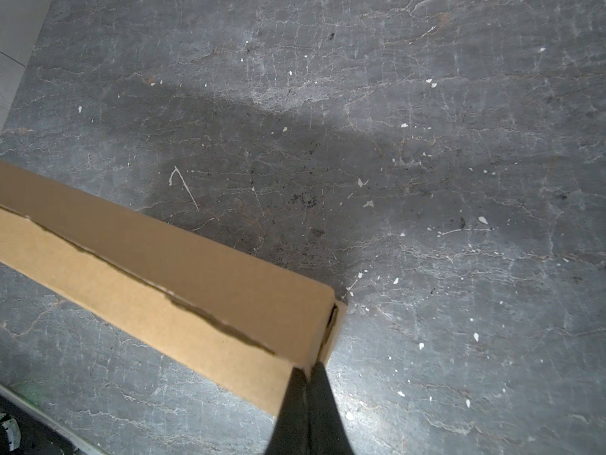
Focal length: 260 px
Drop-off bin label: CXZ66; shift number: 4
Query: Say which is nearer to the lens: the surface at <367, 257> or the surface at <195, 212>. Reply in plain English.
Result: The surface at <367, 257> is closer.
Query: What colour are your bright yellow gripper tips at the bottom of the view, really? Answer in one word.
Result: Black
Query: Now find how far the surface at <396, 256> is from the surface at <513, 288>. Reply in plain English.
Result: 10.8 cm or so.
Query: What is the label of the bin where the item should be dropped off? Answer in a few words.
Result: Bin CXZ66
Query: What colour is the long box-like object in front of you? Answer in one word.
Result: Brown
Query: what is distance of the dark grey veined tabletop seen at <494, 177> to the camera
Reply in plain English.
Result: Close to 25.0 cm.
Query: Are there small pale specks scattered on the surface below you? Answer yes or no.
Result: Yes
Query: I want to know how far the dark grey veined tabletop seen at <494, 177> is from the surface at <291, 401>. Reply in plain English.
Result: That's roughly 28.1 cm.
